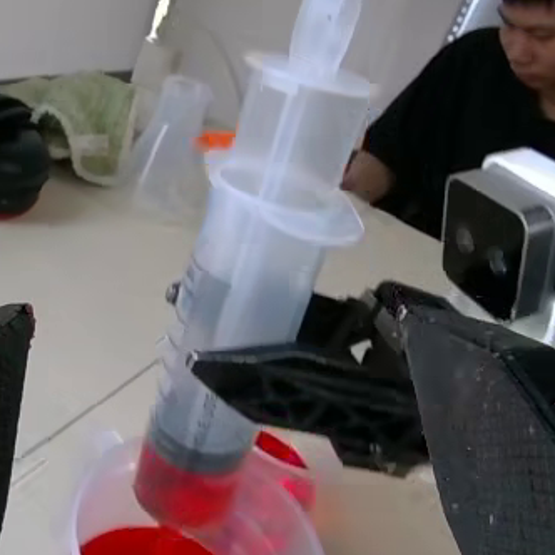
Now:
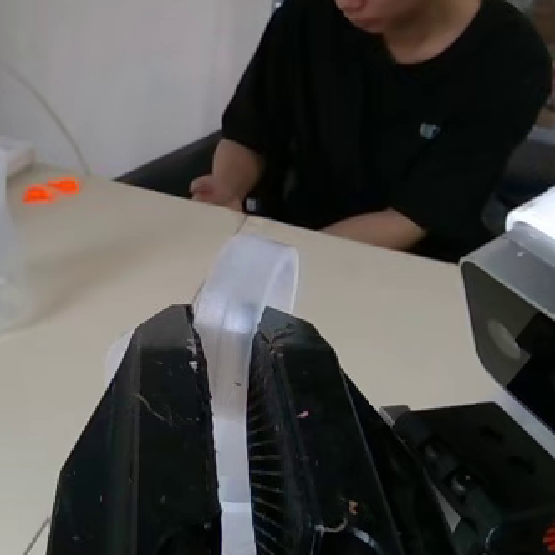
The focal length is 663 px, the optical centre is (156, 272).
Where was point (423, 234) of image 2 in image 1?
hidden
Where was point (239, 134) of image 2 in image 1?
[378, 149]
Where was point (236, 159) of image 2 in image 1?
[370, 170]
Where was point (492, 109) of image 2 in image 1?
out of view
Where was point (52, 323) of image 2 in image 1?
hidden
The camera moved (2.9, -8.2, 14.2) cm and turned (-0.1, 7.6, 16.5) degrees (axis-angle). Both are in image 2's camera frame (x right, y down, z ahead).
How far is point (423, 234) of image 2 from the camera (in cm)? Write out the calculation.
Match in image 1: hidden, so can't triangulate
Depth ≈ 96.9 cm
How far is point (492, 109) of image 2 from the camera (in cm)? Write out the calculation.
Match in image 1: out of view, so can't triangulate
Depth ≈ 89.9 cm
